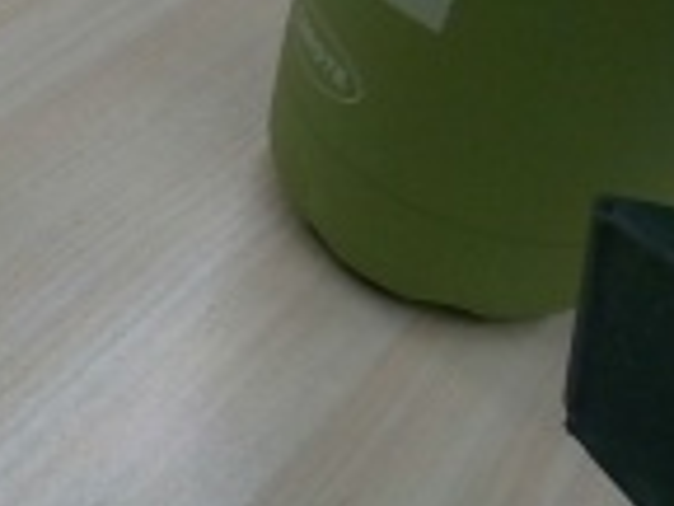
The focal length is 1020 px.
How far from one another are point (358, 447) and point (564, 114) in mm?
58

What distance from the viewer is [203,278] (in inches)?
6.86

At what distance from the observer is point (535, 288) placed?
0.169m

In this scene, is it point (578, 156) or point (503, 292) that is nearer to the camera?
point (578, 156)

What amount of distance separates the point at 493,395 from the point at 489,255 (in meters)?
0.025

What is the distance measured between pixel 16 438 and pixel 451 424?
6.7cm

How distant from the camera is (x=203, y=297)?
0.171 m

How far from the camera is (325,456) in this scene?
0.158 m

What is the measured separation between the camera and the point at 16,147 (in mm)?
183

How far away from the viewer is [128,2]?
0.715 ft

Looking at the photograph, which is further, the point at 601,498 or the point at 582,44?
the point at 601,498

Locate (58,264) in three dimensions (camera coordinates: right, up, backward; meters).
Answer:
(-0.047, -0.002, -0.169)

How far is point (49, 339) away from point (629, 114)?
0.090 metres

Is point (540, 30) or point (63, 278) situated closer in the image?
point (540, 30)

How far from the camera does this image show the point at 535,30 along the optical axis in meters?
0.131

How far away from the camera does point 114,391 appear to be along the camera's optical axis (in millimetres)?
156

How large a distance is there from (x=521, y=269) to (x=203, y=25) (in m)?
0.092

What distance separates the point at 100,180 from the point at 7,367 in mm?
43

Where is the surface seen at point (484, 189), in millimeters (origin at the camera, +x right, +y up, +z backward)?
(20, 9, -151)

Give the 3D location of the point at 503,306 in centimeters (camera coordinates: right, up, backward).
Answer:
(2.5, -0.8, -17.2)

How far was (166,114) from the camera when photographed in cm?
19.8
